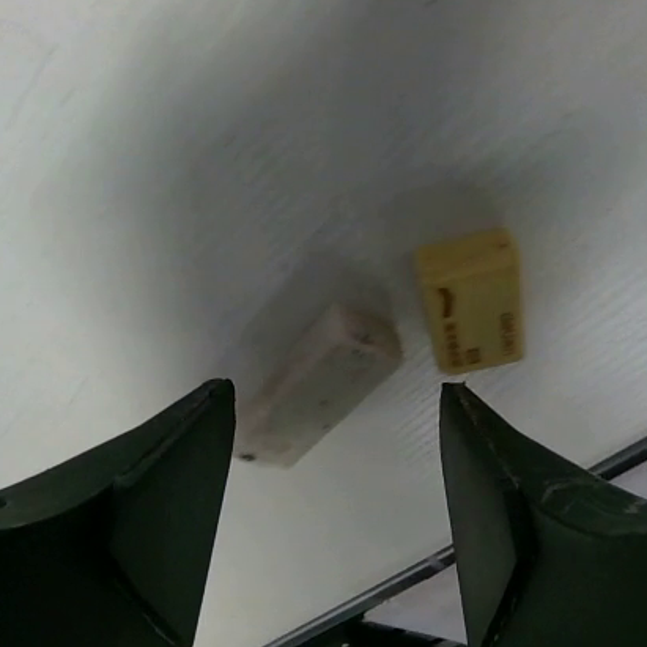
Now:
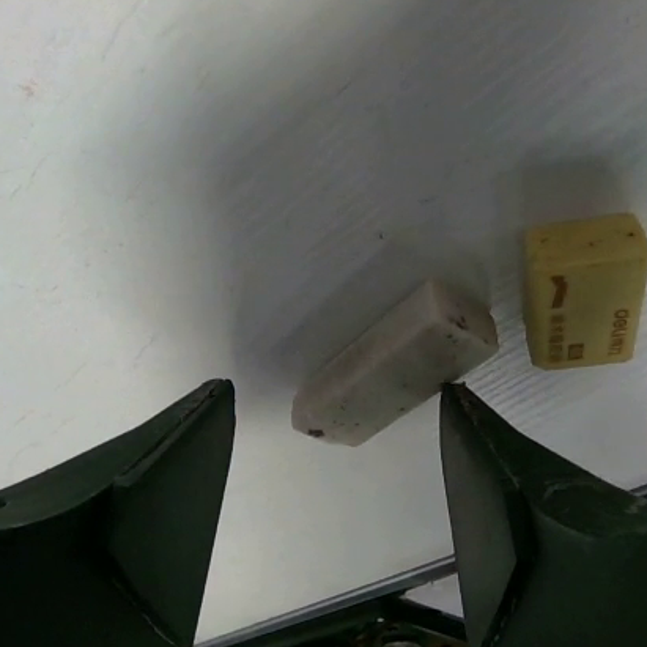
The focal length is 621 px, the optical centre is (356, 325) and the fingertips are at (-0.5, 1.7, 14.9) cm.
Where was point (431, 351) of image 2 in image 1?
[343, 368]
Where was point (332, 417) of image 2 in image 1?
[262, 441]
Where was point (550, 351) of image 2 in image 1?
[450, 358]
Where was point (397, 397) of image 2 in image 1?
[319, 415]
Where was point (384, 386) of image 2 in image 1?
[306, 405]
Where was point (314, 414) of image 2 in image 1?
[244, 439]
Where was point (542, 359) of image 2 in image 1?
[445, 365]
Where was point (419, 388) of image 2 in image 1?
[337, 404]
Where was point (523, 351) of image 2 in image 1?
[430, 361]
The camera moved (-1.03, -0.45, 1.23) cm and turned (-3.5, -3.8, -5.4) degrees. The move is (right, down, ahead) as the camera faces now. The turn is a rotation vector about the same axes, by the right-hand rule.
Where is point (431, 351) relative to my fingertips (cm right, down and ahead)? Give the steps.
Same point in image 1: (343, 368)
Lens distortion: small
Without the rotation = (343, 368) rotated by (3.5, 3.8, 5.4) degrees = (382, 331)
Parallax in x = 382 − 431 = -49 px
Pixels from centre = 382 − 356 = 26 px
Depth = (focal length × move right − pixels from centre × move ahead) / parallax = (621 × (-1.03) − 26 × 1.23) / (-49) = (-639.63 − 31.98) / (-49) = -671.61 / (-49) = 13.7 cm
Right of the camera = (x − centre x) × depth / focal length = (431 − 356) × 13.7 / 621 = 1.7 cm
Down from the camera = (y − centre y) × depth / focal length = (351 − 325) × 13.7 / 621 = 0.6 cm
From the fingertips = (right, down, depth) − fingertips = (1.7, 0.6, 13.7) − (-0.5, 1.7, 14.9) = (2.2, -1.1, -1.2) cm
If I closed now, would that point be between the fingertips? maybe
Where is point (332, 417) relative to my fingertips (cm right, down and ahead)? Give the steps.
Same point in image 1: (262, 441)
Lens distortion: small
Without the rotation = (262, 441) rotated by (3.5, 3.8, 5.4) degrees = (296, 394)
Parallax in x = 296 − 332 = -36 px
Pixels from centre = 296 − 356 = -60 px
Depth = (focal length × move right − pixels from centre × move ahead) / parallax = (621 × (-1.03) − (-60) × 1.23) / (-36) = (-639.63 − (-73.8)) / (-36) = -565.83 / (-36) = 15.7 cm
Right of the camera = (x − centre x) × depth / focal length = (332 − 356) × 15.7 / 621 = -0.6 cm
Down from the camera = (y − centre y) × depth / focal length = (417 − 325) × 15.7 / 621 = 2.3 cm
From the fingertips = (right, down, depth) − fingertips = (-0.6, 2.3, 15.7) − (-0.5, 1.7, 14.9) = (-0.1, 0.6, 0.8) cm
If I closed now, would that point be between the fingertips? maybe
